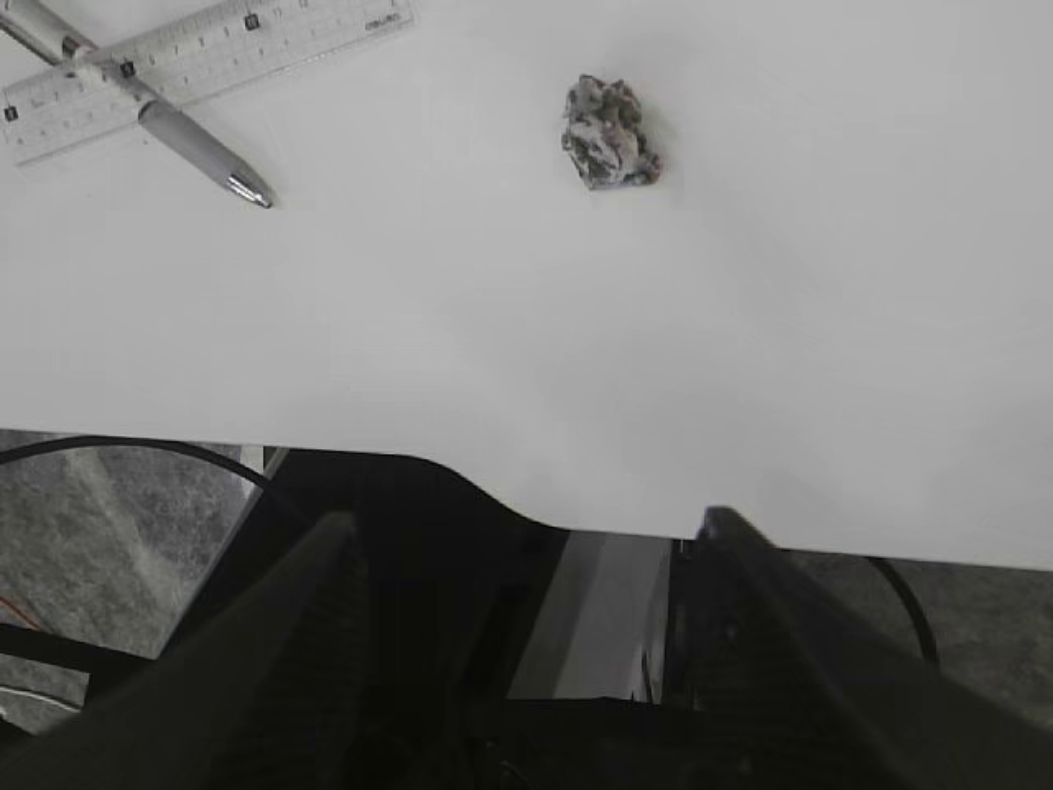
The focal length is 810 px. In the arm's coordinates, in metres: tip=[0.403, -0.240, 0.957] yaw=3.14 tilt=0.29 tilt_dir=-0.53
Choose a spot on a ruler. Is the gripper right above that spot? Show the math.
Ruler: pixel (198, 60)
Where the gripper would land: (634, 303)
Error right in the picture ≈ -0.159 m
Error up in the picture ≈ 0.081 m
Picture right, in the arm's axes = (cos(yaw), sin(yaw)) = (cos(3.14), sin(3.14)) = (-1.000, 0.002)
Picture up, in the arm's axes = (-sin(yaw), cos(yaw)) = (-0.002, -1.000)
Move = error right × picture right + error up × picture up = -0.159 × (-1.000, 0.002) + 0.081 × (-0.002, -1.000) = (0.159, -0.081) m
Goal = tip + move = (0.403, -0.240) + (0.159, -0.081) = (0.562, -0.321) m
Length of the move = √(0.159² + (-0.081)²) = 0.178 m
Lined up (within 0.02 m)? 0.178 ≥ 0.02, so no
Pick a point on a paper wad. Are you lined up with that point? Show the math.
Paper wad: pixel (611, 132)
Where the gripper would land: (634, 303)
Error right in the picture ≈ -0.007 m
Error up in the picture ≈ 0.057 m
Picture right, in the arm's axes = (cos(yaw), sin(yaw)) = (cos(3.14), sin(3.14)) = (-1.000, 0.002)
Picture up, in the arm's axes = (-sin(yaw), cos(yaw)) = (-0.002, -1.000)
Move = error right × picture right + error up × picture up = -0.007 × (-1.000, 0.002) + 0.057 × (-0.002, -1.000) = (0.007, -0.057) m
Goal = tip + move = (0.403, -0.240) + (0.007, -0.057) = (0.410, -0.297) m
Length of the move = √(0.007² + (-0.057)²) = 0.057 m
Lined up (within 0.02 m)? 0.057 ≥ 0.02, so no
